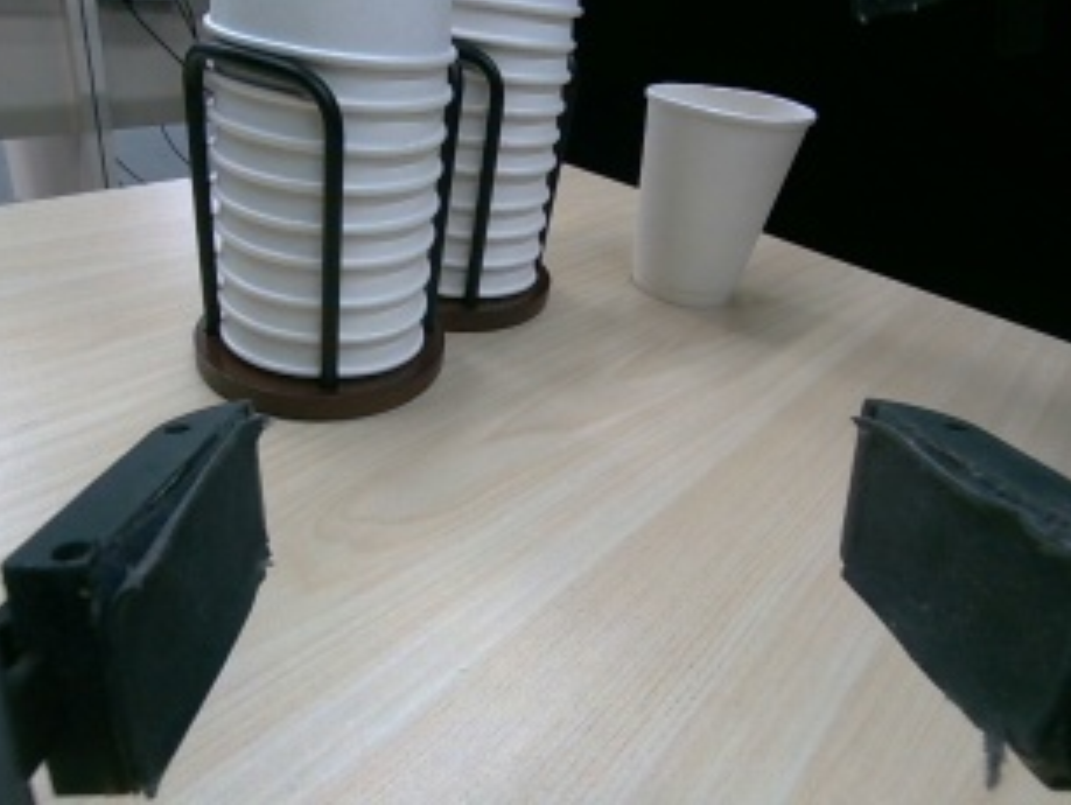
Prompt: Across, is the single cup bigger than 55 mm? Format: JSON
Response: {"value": true}

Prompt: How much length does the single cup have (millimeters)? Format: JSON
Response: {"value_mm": 121}

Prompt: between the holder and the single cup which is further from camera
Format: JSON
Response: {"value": "single cup"}

